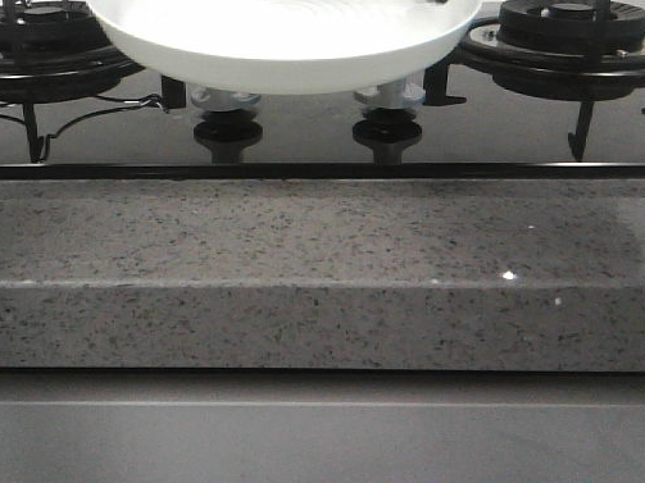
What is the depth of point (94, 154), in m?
0.86
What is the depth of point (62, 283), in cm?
23.3
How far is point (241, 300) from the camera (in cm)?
23.4
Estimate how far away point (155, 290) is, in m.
0.23
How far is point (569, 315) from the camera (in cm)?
23.4
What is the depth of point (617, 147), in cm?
84.6
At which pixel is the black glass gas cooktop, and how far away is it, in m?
(494, 137), 0.484 m
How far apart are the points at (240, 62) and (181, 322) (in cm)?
9.9
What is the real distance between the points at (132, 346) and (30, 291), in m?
0.04
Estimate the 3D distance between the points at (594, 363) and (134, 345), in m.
0.18
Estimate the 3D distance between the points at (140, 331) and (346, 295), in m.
0.08
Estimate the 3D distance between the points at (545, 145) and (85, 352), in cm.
74.8
